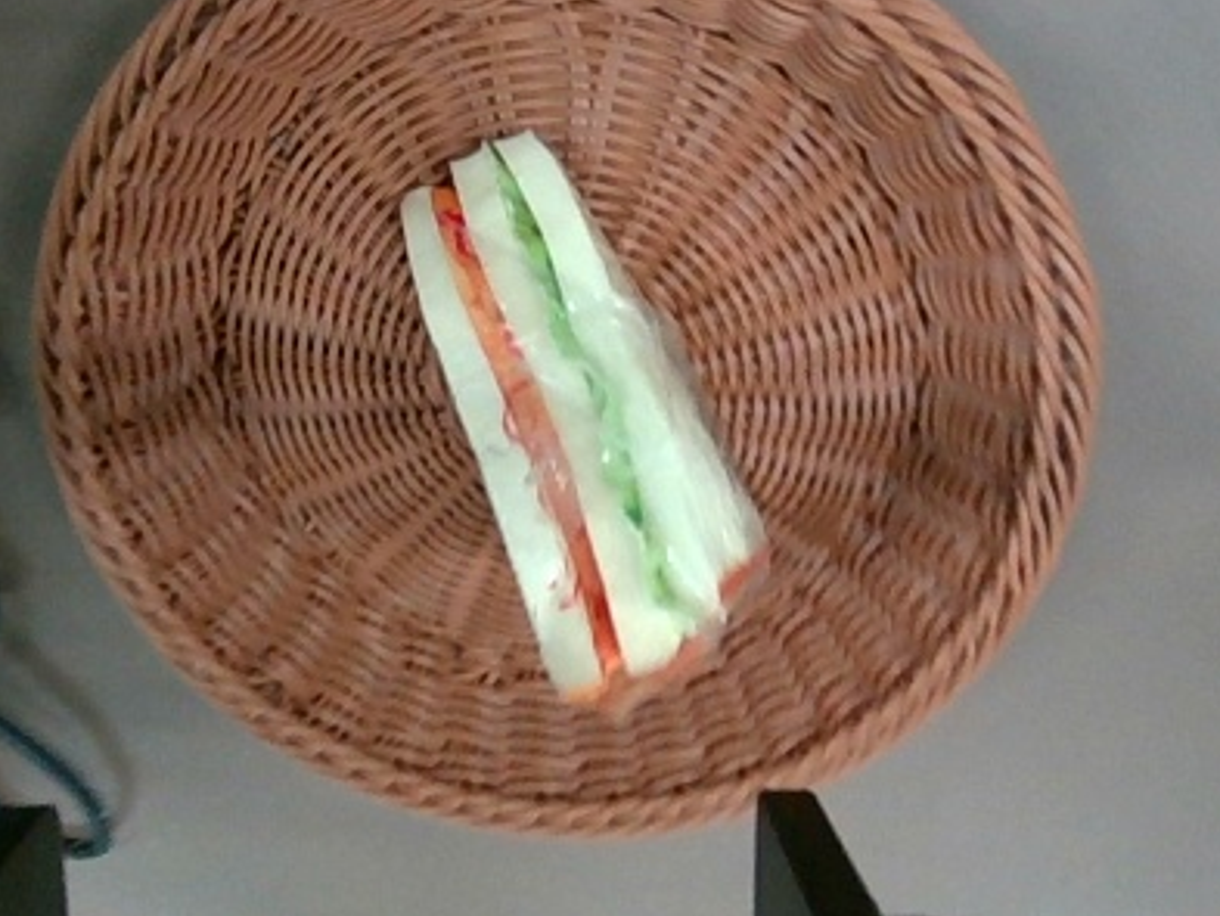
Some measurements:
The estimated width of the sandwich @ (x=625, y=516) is 6.1 centimeters.
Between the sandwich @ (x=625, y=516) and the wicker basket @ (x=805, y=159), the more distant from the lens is the wicker basket.
